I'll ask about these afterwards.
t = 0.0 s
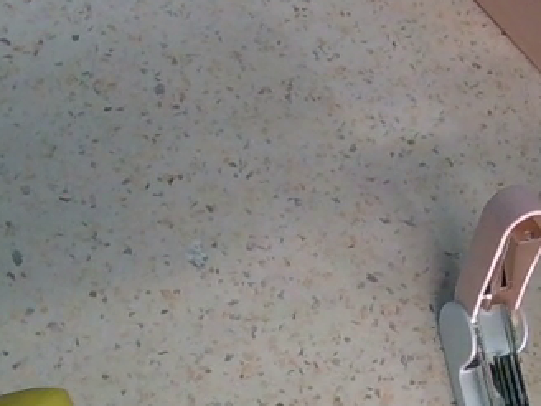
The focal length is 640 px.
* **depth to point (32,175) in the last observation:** 25.3 centimetres.
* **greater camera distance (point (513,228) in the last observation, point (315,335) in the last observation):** Point (315,335) in the last observation.
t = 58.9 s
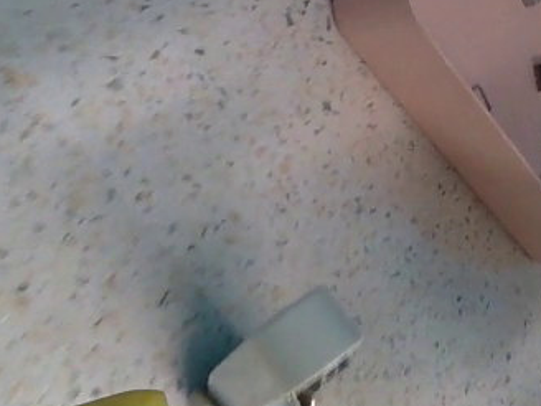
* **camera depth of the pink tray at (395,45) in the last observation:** 19.9 centimetres.
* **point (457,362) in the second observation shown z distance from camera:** 25.8 centimetres.
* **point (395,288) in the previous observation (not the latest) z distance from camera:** 27.0 centimetres.
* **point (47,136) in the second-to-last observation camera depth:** 25.8 centimetres.
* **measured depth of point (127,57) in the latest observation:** 18.3 centimetres.
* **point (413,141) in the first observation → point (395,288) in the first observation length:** 6.9 centimetres.
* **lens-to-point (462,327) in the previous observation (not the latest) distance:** 25.0 centimetres.
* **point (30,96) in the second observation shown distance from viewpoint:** 17.0 centimetres.
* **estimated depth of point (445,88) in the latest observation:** 20.0 centimetres.
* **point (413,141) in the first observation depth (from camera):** 29.1 centimetres.
